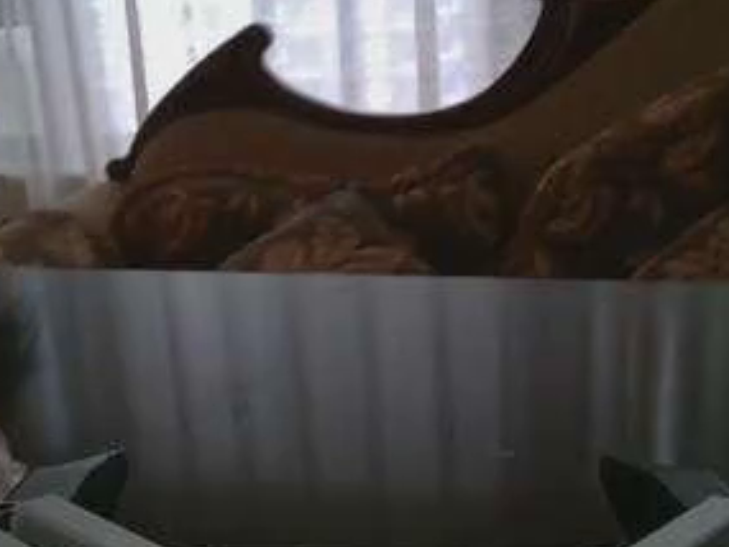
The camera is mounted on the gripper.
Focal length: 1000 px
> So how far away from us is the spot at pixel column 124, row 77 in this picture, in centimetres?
260.2 centimetres
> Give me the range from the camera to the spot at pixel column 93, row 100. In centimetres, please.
264.2 centimetres
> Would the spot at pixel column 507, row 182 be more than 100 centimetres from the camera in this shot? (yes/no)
Yes
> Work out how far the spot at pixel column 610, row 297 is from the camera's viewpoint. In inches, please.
24.0 inches
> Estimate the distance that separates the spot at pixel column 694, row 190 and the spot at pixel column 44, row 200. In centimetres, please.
186.5 centimetres
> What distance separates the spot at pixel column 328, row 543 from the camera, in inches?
15.1 inches
